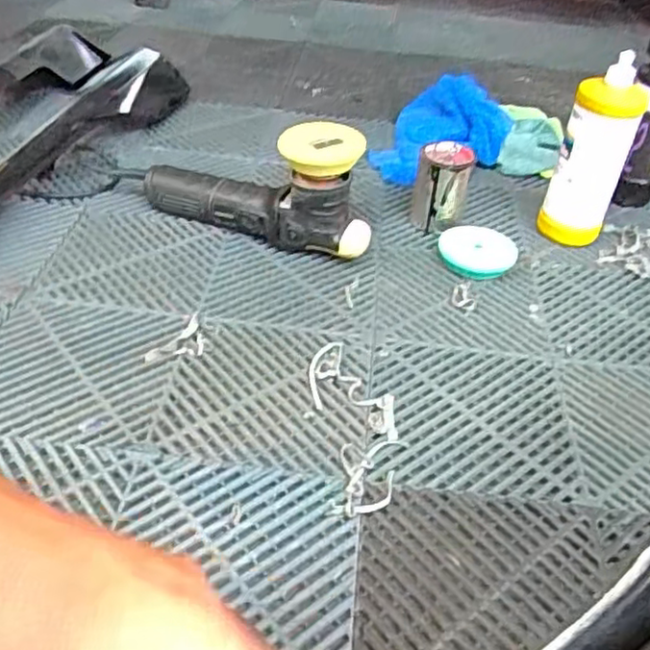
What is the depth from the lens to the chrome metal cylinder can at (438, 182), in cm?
94.2
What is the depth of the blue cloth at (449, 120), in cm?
113.0
